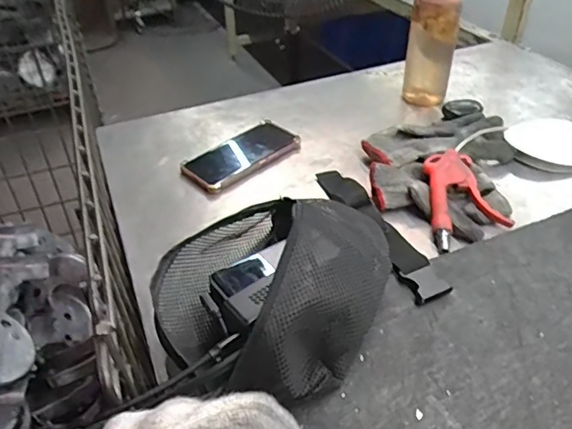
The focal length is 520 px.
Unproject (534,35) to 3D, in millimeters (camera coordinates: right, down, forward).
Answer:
(743, -538, 1555)

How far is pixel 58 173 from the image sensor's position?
1.263 m

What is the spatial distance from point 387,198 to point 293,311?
26.4 cm

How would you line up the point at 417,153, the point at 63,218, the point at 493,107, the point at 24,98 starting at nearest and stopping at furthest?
the point at 417,153, the point at 493,107, the point at 63,218, the point at 24,98

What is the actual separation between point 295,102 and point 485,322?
50.6 cm

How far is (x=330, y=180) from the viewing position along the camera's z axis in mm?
702

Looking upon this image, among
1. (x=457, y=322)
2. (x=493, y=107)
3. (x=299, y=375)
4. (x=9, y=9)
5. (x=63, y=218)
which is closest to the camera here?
(x=299, y=375)

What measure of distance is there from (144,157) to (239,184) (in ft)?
0.500

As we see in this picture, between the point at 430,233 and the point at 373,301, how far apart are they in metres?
0.172

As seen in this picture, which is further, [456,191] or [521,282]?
[456,191]

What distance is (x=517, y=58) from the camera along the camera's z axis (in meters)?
0.965

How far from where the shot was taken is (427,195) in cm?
61.0

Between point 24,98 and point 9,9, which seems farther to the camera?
point 24,98

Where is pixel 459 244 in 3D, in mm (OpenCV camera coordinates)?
(193, 33, 576)

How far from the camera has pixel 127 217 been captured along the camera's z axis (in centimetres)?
63.6

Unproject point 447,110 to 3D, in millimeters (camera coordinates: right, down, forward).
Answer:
(252, -163, 809)

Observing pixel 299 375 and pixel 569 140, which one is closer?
pixel 299 375

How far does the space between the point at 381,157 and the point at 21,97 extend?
2.077 m

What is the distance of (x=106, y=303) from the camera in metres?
0.350

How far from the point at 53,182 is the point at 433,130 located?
942 millimetres

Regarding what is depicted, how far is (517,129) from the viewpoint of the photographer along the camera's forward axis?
28.91 inches

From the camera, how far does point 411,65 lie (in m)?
0.816

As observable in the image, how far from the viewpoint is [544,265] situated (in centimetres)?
54.7
